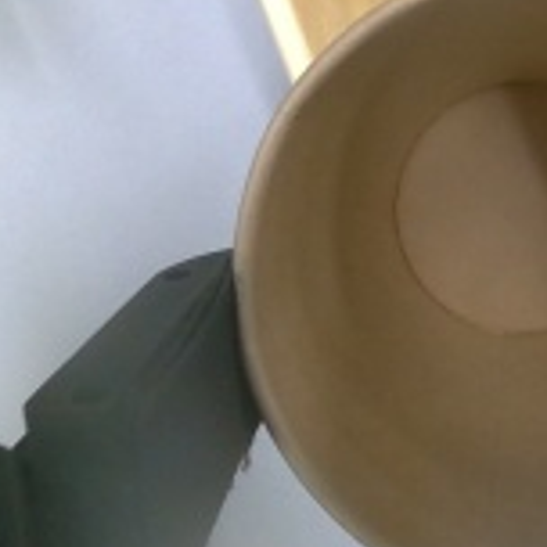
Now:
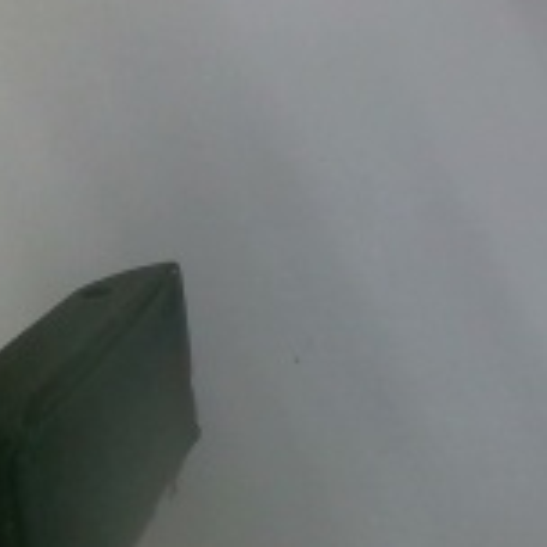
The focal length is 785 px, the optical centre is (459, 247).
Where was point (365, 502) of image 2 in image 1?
out of view
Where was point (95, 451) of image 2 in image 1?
on the gripper
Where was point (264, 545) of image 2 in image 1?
out of view
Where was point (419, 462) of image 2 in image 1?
out of view
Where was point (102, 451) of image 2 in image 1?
on the gripper
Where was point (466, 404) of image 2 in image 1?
out of view
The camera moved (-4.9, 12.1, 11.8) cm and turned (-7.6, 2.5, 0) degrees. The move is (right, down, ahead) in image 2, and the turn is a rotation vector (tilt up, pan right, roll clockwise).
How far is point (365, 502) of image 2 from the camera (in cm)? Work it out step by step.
In image 1: out of view, so can't triangulate
Depth by eye ≈ 27.3 cm
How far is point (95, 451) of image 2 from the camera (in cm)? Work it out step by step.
In image 1: it moves with the camera, so can't triangulate
Depth by eye ≈ 6.8 cm
